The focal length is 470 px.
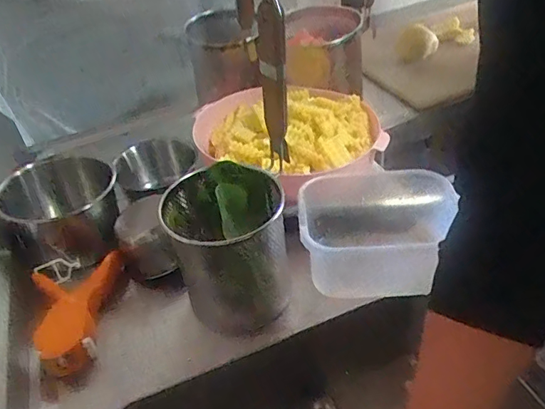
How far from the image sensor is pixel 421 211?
0.657m

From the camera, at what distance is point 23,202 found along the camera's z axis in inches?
25.92

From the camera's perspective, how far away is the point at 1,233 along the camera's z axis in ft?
2.057

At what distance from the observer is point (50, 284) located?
595mm

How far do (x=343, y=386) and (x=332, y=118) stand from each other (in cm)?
38.4

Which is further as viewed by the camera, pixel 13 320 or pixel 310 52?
pixel 310 52

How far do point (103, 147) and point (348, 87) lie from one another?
0.469 meters

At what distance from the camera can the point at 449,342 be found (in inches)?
14.93

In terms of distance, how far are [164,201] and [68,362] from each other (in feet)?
0.696

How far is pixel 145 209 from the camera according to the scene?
0.659 m

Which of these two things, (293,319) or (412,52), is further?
(412,52)

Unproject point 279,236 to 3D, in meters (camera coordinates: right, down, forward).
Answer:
(0.008, 0.036, 0.522)

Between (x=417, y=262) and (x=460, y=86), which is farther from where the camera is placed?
(x=460, y=86)

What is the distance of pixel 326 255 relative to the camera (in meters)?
0.530

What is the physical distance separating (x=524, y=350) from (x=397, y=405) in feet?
1.156

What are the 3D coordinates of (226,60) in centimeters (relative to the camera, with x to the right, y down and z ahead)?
(-8.3, -26.4, 86.1)

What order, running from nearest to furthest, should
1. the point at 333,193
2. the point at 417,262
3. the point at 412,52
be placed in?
the point at 417,262 → the point at 333,193 → the point at 412,52

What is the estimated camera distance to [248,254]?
504 mm

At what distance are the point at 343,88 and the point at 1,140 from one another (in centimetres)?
64.9

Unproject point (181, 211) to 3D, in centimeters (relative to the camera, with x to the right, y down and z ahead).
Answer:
(-10.5, 0.9, 54.0)

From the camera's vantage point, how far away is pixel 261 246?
0.506 meters

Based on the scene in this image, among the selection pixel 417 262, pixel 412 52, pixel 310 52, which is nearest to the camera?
pixel 417 262

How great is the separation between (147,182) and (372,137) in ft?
1.209
